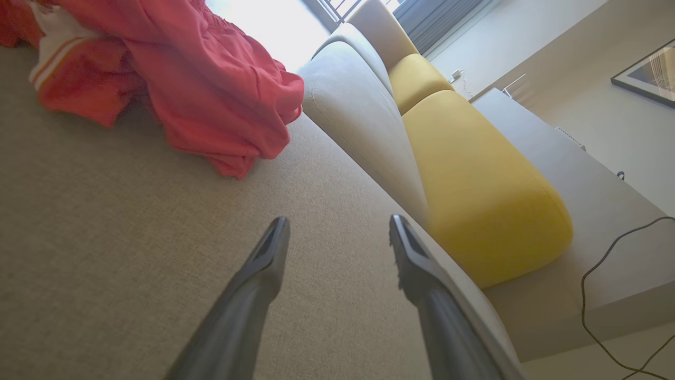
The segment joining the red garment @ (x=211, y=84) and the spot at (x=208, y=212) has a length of 3.6 inches.
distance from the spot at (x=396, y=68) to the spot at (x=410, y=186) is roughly 81.1 inches
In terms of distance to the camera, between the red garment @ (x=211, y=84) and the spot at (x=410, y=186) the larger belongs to the spot at (x=410, y=186).
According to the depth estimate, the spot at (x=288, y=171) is 11.6 inches from the camera.
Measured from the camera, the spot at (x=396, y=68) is 95.8 inches away.
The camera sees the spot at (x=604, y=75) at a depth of 57.5 inches.
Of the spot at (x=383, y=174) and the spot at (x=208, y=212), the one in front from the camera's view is the spot at (x=208, y=212).
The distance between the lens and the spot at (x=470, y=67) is 83.7 inches.
